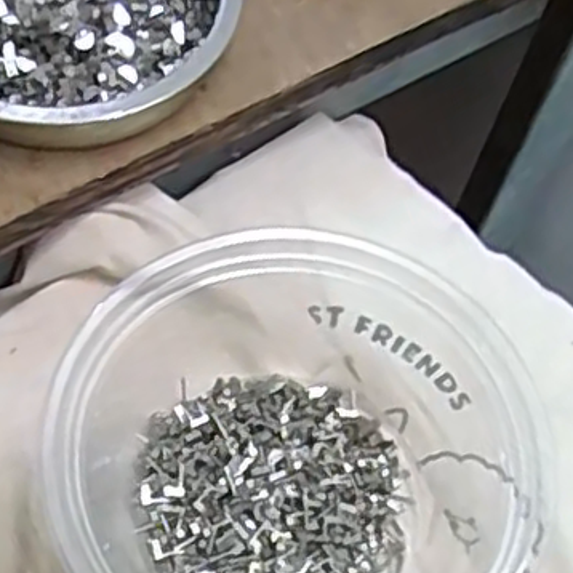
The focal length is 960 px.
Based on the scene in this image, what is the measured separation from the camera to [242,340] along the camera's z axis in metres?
0.330

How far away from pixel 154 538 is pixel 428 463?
0.312ft

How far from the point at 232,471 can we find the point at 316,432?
31 mm

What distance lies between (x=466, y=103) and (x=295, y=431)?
17.96 inches

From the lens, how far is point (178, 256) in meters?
0.285

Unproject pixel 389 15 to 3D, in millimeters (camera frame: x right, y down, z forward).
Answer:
(39, -103, 377)

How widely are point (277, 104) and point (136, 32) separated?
5.9 cm

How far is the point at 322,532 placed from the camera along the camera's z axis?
0.297m

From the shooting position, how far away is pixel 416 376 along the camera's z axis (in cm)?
34.2

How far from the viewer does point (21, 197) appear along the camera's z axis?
32.0cm

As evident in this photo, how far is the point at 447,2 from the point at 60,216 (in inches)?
6.83

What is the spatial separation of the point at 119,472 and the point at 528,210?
394 mm

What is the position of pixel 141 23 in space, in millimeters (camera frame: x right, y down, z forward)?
(-51, -92, 338)

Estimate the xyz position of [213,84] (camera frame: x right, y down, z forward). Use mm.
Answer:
(-27, -74, 353)

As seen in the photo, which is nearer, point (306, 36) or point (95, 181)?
point (95, 181)

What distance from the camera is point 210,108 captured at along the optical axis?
348 mm

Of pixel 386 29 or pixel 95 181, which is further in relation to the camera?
pixel 386 29

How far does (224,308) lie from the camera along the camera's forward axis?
33.5 cm

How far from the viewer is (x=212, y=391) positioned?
31.6 centimetres

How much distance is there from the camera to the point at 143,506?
0.292 meters
